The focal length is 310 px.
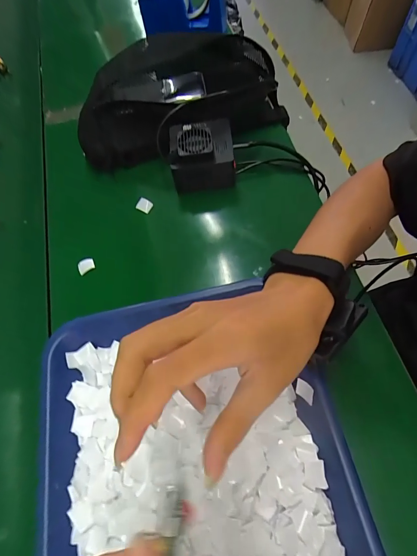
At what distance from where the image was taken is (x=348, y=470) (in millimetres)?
246

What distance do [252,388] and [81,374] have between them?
204 millimetres

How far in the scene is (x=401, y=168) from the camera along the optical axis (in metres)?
0.307

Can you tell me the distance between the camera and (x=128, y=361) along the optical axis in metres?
0.169

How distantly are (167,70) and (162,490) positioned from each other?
51.6cm

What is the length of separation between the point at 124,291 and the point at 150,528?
0.506 metres

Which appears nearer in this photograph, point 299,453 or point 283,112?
point 299,453

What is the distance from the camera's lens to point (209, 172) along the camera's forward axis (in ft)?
1.225

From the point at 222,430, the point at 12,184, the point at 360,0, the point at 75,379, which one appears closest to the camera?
the point at 222,430

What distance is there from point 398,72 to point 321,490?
2090 mm

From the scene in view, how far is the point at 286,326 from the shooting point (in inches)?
7.37

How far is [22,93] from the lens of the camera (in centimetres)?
57.2

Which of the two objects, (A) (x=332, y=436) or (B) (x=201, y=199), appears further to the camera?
(B) (x=201, y=199)

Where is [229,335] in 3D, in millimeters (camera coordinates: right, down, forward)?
(11, 31, 162)

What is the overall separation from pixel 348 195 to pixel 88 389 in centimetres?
33.0

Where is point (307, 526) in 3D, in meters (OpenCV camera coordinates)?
(0.075, 0.191, 0.235)

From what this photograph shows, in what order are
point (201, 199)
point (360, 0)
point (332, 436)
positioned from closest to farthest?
point (332, 436)
point (201, 199)
point (360, 0)

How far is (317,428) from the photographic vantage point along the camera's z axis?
0.257 m

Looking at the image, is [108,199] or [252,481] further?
[108,199]

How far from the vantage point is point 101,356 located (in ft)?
1.040

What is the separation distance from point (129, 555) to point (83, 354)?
7.76 inches

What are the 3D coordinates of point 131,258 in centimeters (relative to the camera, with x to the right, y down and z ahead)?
(-16.2, -4.2, 64.8)

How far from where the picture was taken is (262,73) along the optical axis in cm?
47.1
